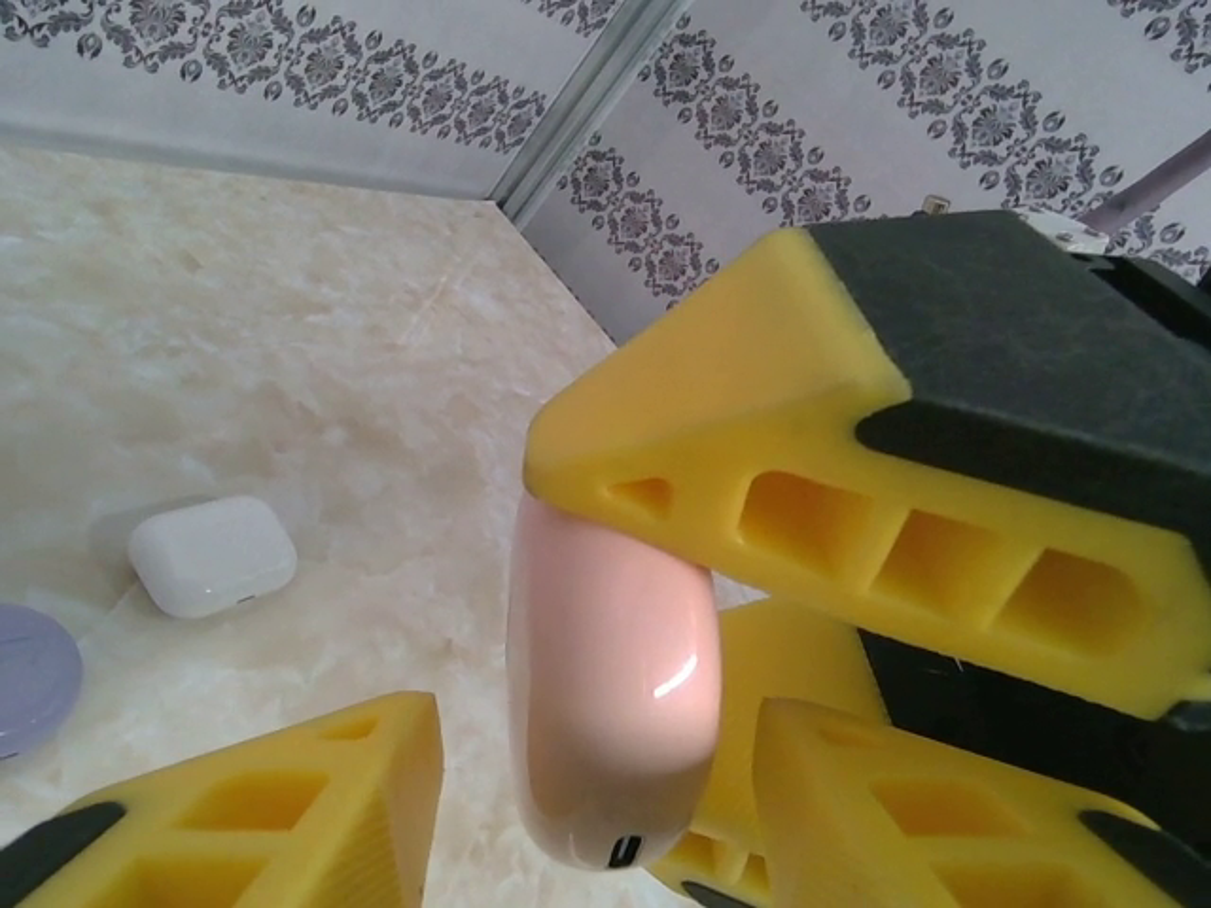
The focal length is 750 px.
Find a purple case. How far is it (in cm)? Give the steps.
Location: (29, 670)
Endpoints: (41, 613), (41, 742)
Size in the image = 742 - 613 = 129 px
Physical size ≈ 4.0 cm
Distance = focal length · physical size / size in the image = 750 · 4.0 / 129 = 23.3 cm
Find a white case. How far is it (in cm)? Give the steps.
Location: (214, 553)
Endpoints: (194, 503), (229, 607)
Size in the image = √((229 - 194)² + (607 - 503)²) = 110 px
Physical size ≈ 4.5 cm
Distance = focal length · physical size / size in the image = 750 · 4.5 / 110 = 30.7 cm
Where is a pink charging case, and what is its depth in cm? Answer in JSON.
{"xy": [606, 702], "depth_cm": 7.2}
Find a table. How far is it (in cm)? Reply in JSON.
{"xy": [286, 305], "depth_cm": 44.1}
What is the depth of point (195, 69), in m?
0.457
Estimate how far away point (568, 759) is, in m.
0.074
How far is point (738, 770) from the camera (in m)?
0.107
